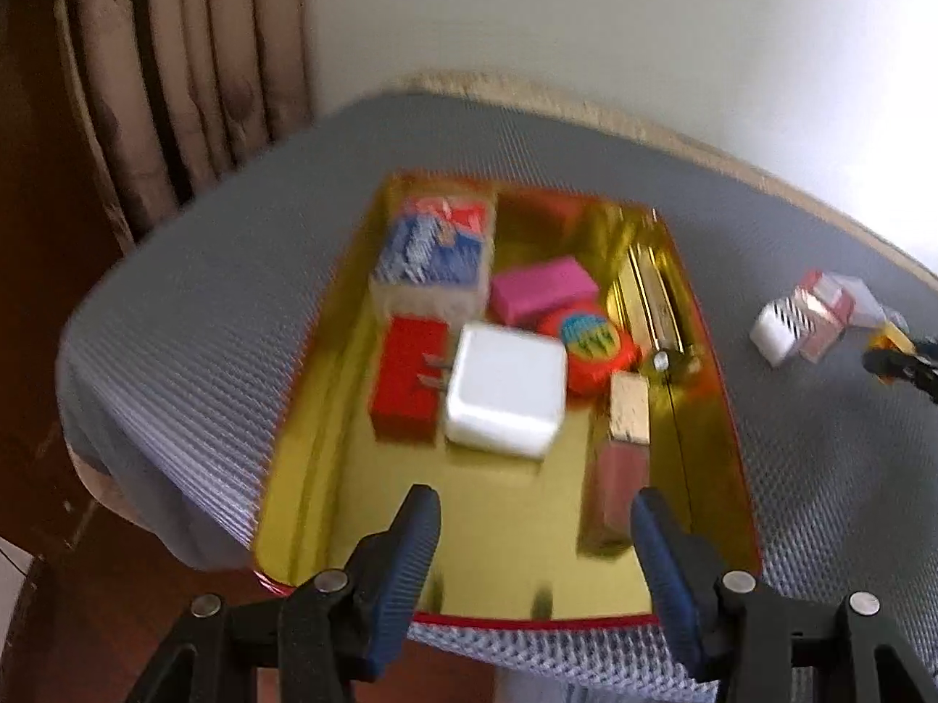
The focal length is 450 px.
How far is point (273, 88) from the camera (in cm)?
54.2
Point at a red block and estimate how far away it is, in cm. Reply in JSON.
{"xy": [402, 409], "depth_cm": 19.4}
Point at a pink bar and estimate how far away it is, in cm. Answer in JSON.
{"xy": [523, 295], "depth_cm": 24.5}
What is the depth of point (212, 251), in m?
0.269
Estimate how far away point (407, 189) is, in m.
0.255
